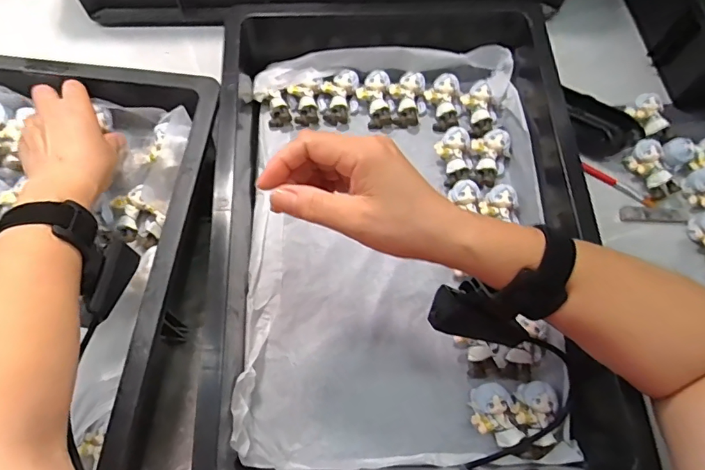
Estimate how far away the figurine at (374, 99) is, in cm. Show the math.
Edge pixels: (371, 71), (376, 129)
Physical size ≈ 6.4 cm
Size in the image = √((376 - 371)² + (129 - 71)²) = 58 px
Focal length ≈ 450 px
Depth = focal length · physical size / size in the image = 450 · 6.4 / 58 = 49.7 cm
